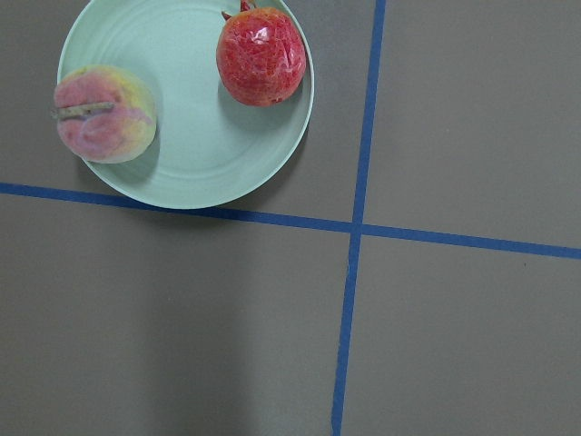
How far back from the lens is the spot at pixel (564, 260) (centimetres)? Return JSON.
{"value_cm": 40.5}
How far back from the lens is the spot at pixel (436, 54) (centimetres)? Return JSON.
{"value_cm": 41.1}
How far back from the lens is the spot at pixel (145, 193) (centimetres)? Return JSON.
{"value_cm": 37.5}
